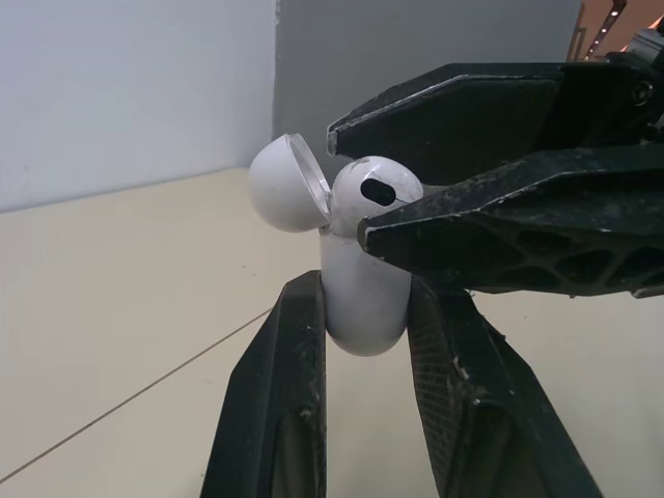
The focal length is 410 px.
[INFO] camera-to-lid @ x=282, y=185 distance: 3.1 inches
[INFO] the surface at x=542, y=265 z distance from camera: 2.7 inches
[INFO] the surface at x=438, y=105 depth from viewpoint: 3.4 inches
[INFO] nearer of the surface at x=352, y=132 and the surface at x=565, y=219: the surface at x=565, y=219
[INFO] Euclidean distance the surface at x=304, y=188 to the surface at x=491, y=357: 1.7 inches
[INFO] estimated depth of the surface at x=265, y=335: 2.8 inches
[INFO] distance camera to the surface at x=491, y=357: 2.5 inches
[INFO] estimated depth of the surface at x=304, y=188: 3.0 inches
